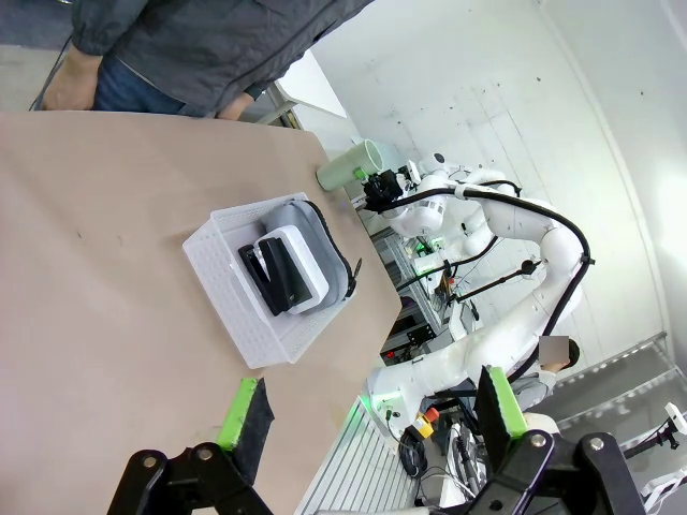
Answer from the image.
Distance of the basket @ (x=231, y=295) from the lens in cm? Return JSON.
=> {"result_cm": 47.6}
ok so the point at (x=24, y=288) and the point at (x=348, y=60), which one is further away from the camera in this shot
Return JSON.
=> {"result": "point at (x=348, y=60)"}
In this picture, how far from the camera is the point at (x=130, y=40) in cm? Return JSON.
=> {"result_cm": 47.3}
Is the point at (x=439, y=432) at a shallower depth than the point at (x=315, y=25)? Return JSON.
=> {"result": false}
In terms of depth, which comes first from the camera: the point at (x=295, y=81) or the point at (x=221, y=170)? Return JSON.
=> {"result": "point at (x=221, y=170)"}
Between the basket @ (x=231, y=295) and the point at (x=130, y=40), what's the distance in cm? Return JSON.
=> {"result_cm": 45.7}
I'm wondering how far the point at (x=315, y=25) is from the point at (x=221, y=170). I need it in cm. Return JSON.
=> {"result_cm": 30.4}
